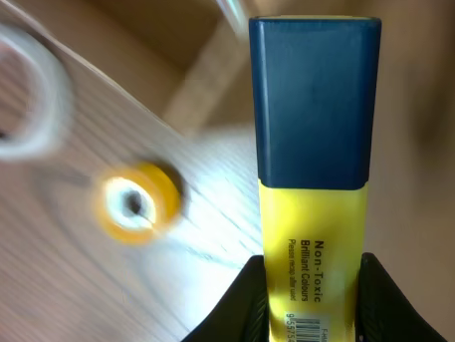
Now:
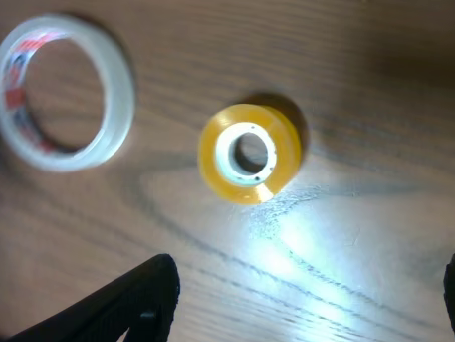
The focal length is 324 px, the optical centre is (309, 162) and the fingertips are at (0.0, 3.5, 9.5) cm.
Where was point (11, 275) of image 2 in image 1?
out of view
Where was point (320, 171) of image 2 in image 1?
[185, 230]
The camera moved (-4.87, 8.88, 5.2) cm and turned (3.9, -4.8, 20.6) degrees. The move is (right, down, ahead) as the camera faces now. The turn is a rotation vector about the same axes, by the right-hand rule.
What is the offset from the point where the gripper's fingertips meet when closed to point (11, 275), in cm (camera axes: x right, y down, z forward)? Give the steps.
Same point in image 1: out of view, so can't triangulate
Depth by eye ≈ 23.8 cm
Right of the camera ≈ -22.2 cm
Down from the camera ≈ 8.4 cm
Offset = (right, down, depth) - fingertips = (-22.2, 8.4, 23.8) - (0.0, 3.5, 9.5) = (-22.2, 4.9, 14.3) cm
Between the fingers? no
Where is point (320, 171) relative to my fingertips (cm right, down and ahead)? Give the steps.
Same point in image 1: (185, 230)
Lens distortion: small
Without the rotation = (185, 230) rotated by (-3.9, 4.8, -20.6) degrees = (248, 286)
Disparity in y = 286 - 171 = 115 px
Pixels from centre = 286 - 162 = 124 px
Depth = (focal length × move down - pixels from centre × move ahead) / disparity = (324 × 8.88 - 124 × 5.2) / 115 = (2877.12 - 644.8) / 115 = 2232.32 / 115 = 19.4 cm
Right of the camera = (x - centre x) × depth / focal length = (320 - 309) × 19.4 / 324 = 0.7 cm
Down from the camera = (y - centre y) × depth / focal length = (171 - 162) × 19.4 / 324 = 0.5 cm
Offset = (right, down, depth) - fingertips = (0.7, 0.5, 19.4) - (0.0, 3.5, 9.5) = (0.7, -3.0, 9.9) cm
Between the fingers? no
